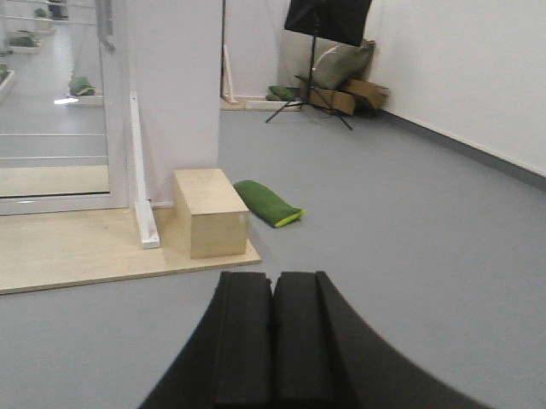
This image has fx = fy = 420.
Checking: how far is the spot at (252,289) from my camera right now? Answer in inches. about 4.9 in
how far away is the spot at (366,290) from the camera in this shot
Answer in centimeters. about 167.6 cm
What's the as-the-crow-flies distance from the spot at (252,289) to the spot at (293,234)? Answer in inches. about 75.9 in
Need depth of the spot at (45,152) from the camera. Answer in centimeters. about 187.5 cm
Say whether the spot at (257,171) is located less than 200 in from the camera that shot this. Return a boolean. true
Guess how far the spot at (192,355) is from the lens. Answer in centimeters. about 9.8 cm
